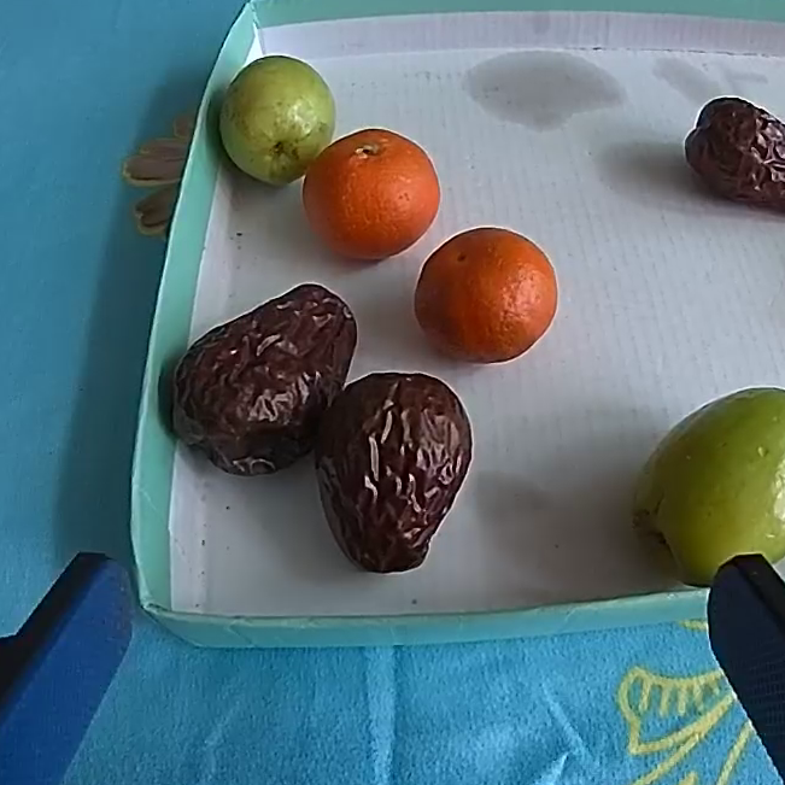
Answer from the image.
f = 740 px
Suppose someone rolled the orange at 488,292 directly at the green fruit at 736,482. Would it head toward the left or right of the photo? right
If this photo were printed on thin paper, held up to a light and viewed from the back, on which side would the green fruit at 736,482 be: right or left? left
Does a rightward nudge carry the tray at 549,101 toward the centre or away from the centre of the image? away from the centre
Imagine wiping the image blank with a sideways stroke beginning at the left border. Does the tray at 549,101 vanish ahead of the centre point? no
